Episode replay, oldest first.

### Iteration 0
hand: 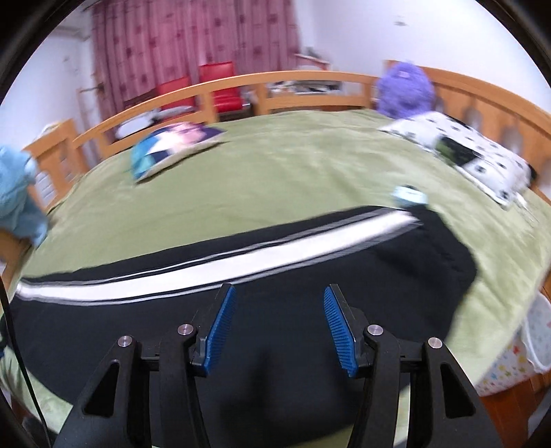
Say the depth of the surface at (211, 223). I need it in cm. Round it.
37 centimeters
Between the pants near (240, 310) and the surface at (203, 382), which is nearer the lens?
The surface at (203, 382)
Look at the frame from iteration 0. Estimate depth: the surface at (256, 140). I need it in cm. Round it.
70 centimeters

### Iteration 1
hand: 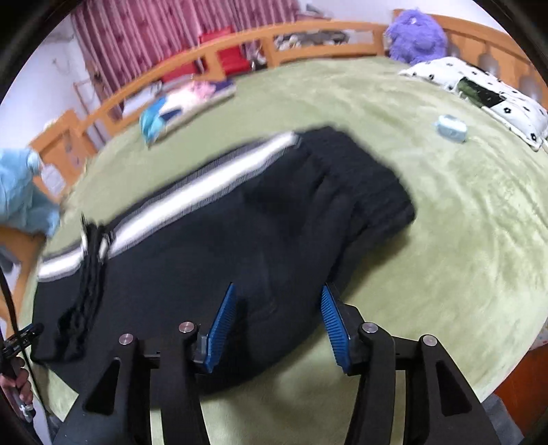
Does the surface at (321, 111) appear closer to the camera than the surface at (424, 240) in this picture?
Nope
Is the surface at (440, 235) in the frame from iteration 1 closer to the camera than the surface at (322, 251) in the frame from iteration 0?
Yep
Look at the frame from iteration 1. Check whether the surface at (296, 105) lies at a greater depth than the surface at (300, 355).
Yep
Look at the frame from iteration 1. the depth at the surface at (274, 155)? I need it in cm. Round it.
20 centimeters
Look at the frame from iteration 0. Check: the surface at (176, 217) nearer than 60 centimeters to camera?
Yep
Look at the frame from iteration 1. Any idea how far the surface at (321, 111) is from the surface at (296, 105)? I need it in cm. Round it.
8 centimeters
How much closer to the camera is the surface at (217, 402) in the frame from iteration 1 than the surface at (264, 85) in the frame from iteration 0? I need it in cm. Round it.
77 centimeters
